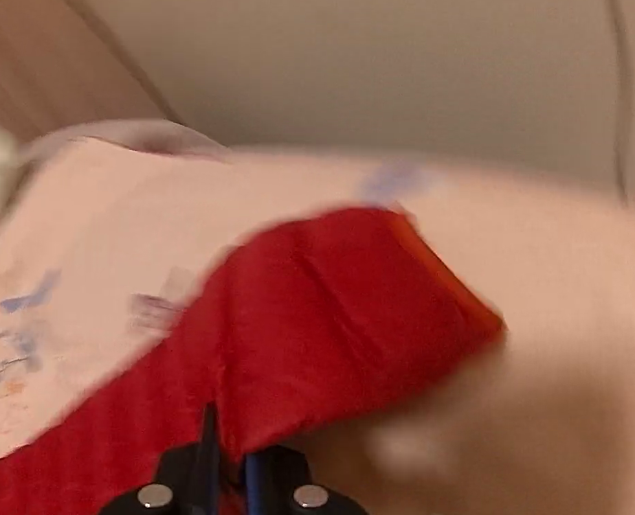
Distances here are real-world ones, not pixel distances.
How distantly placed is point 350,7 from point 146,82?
0.879 m

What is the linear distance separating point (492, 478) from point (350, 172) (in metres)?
0.186

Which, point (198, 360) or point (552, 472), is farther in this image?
point (198, 360)

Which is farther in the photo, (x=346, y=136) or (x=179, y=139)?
(x=346, y=136)

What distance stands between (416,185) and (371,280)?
0.281ft

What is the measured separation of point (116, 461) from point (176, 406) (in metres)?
0.041

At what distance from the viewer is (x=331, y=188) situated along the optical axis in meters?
0.250

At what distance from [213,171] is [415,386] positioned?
0.893 ft

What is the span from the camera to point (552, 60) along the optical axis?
0.453m

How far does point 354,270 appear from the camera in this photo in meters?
0.158

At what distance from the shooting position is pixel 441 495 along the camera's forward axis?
0.117 meters

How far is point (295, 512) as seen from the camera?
70 millimetres

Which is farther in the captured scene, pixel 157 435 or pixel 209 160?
pixel 209 160

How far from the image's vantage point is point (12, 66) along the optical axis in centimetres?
91.3

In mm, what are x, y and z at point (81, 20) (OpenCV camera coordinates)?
(-671, -768, 1010)

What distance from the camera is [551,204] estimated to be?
16.7 cm

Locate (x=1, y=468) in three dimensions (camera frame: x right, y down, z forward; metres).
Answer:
(-0.193, 0.130, 0.184)

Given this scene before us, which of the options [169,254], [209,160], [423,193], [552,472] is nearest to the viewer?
[552,472]

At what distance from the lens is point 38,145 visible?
0.694 meters

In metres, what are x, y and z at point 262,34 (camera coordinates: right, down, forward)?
(-0.090, -0.457, 0.775)

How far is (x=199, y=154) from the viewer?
0.394 metres

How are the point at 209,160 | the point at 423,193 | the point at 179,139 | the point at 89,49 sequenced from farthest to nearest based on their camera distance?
the point at 89,49 → the point at 179,139 → the point at 209,160 → the point at 423,193

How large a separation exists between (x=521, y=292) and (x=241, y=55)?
892mm
